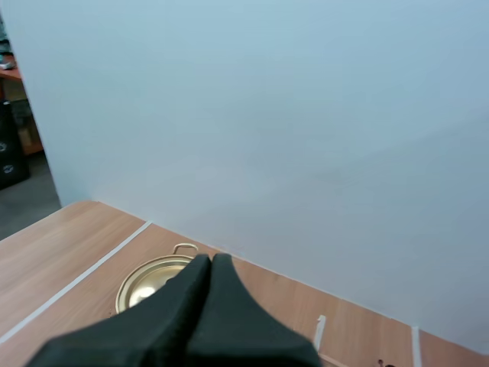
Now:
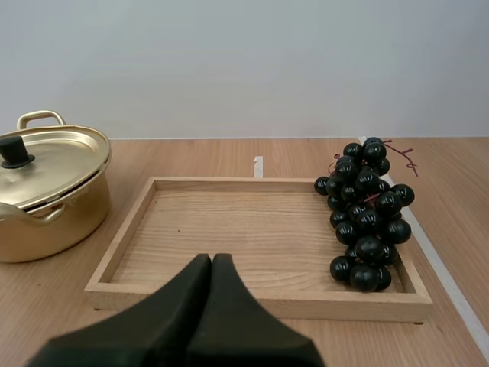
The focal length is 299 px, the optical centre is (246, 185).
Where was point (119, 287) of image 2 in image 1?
out of view
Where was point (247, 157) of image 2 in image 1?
[313, 313]
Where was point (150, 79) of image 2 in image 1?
[263, 229]
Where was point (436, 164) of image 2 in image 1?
out of view
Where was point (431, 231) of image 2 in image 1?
out of view
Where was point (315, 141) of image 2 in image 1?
[373, 315]
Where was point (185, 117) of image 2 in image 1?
[278, 258]
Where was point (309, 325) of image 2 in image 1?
out of view
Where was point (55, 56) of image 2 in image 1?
[206, 194]
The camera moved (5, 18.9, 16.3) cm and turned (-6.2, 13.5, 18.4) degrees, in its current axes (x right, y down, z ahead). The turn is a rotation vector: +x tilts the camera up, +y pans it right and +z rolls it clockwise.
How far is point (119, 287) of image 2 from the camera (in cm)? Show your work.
Same point in image 1: out of view, so can't triangulate
Depth ≈ 23.2 cm
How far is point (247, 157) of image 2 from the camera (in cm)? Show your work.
Same point in image 1: (313, 313)
Lens distortion: small
Corrected for the turn = (313, 313) rotated by (6.2, -13.5, -18.4) degrees = (271, 258)
Disparity in y = 258 - 157 = 101 px
Pixels from centre = 258 - 185 = 73 px
Depth = (focal length · move down - pixels from centre · move ahead) / disparity = (299 · 18.9 - 73 · 16.3) / 101 = (5651.1 - 1189.9) / 101 = 4461.2 / 101 = 44.2 cm
